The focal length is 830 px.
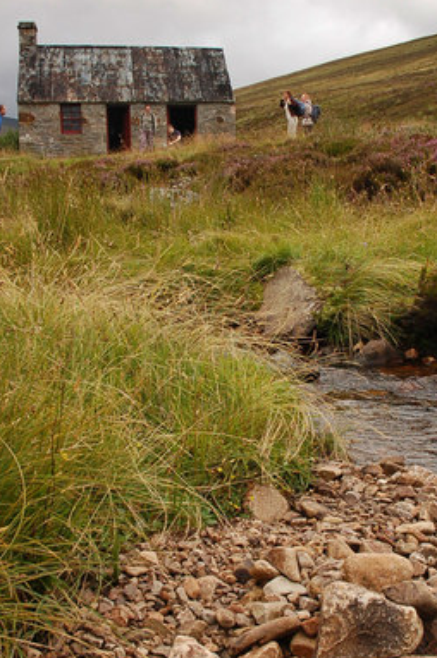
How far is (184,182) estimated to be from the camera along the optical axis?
1575cm

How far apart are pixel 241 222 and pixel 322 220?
1.09 metres

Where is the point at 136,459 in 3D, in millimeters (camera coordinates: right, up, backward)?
(-333, -535, -3384)

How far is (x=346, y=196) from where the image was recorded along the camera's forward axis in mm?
12958

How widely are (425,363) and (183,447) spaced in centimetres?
440

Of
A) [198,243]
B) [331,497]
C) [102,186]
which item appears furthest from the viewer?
[102,186]

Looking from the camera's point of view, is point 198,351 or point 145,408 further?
point 198,351

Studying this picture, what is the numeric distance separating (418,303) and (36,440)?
5.90 meters

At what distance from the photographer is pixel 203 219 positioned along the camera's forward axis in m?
10.9

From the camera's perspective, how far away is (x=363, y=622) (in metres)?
2.46

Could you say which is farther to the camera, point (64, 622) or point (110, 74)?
point (110, 74)

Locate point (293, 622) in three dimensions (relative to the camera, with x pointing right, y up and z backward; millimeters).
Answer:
(239, -944, -2599)

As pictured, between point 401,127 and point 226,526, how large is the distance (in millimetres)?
19291

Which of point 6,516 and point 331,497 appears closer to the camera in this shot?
point 6,516

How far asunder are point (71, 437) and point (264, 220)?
8.39 meters

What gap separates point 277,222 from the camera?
11.1 metres

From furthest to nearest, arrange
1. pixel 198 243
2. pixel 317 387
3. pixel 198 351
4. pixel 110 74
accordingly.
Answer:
pixel 110 74
pixel 198 243
pixel 317 387
pixel 198 351

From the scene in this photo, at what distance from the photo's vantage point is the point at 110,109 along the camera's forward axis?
37593 millimetres

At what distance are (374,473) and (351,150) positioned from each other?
14.3 m

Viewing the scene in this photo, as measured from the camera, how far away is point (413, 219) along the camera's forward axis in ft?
34.5

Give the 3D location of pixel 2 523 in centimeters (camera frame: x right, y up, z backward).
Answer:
(-67, -61, -260)

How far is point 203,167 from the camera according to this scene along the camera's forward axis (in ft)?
60.1

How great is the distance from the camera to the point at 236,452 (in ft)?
12.9
